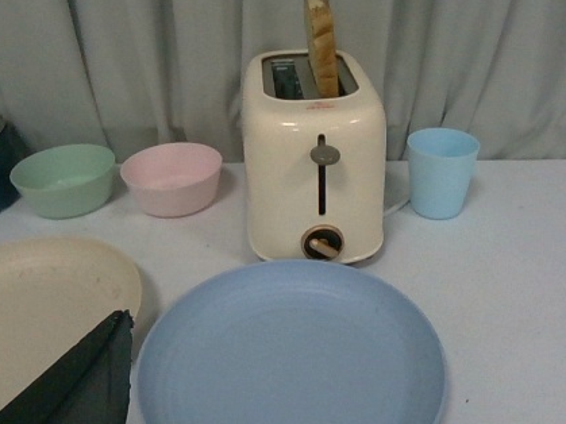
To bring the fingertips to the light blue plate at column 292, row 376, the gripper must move 0.3 centimetres to the left, 25.6 centimetres down and 20.8 centimetres forward.
